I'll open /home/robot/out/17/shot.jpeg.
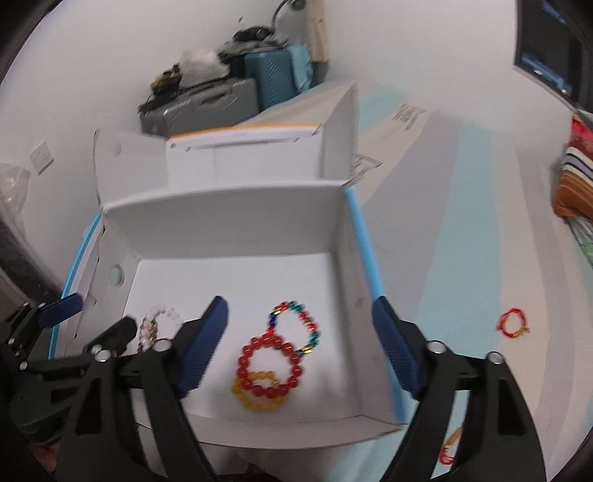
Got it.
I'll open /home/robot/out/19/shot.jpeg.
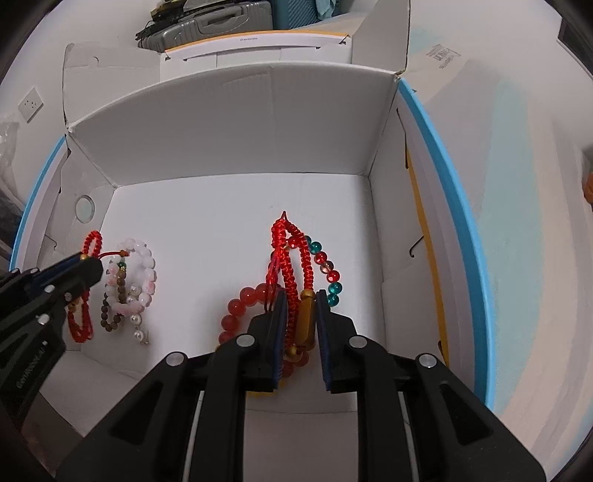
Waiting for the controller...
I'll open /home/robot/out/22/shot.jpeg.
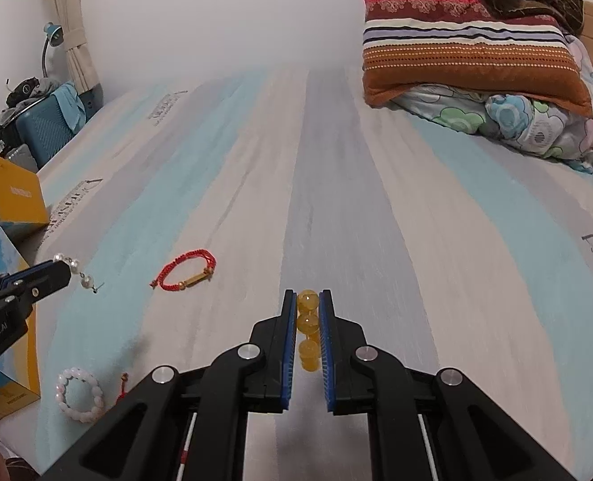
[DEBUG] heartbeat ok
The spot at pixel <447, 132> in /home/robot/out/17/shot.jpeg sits 68.7 cm from the camera.
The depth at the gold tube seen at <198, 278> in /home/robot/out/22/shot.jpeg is 29.2 cm.
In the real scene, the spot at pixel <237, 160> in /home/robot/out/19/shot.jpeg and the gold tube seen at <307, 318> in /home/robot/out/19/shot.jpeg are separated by 16.6 cm, point to point.
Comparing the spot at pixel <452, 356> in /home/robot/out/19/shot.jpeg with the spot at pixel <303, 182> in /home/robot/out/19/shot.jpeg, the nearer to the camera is the spot at pixel <452, 356> in /home/robot/out/19/shot.jpeg.
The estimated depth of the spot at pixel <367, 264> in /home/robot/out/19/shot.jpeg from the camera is 18.7 cm.
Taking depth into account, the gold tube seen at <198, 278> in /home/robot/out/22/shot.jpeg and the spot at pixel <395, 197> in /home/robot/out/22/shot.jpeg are 29.5 cm apart.
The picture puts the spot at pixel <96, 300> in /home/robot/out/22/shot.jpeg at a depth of 28.0 cm.
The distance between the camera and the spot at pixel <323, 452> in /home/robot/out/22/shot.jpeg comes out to 16.8 cm.
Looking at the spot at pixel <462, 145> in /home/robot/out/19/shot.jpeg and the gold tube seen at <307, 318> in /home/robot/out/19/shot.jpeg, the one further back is the spot at pixel <462, 145> in /home/robot/out/19/shot.jpeg.
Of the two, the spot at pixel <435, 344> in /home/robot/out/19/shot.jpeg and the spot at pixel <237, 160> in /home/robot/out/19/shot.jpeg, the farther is the spot at pixel <237, 160> in /home/robot/out/19/shot.jpeg.
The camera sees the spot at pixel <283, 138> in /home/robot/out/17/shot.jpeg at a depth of 42.7 cm.
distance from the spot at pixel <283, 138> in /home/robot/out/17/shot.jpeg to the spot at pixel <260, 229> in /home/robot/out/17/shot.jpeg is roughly 24.2 cm
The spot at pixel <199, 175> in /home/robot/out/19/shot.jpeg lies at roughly 22.6 cm from the camera.
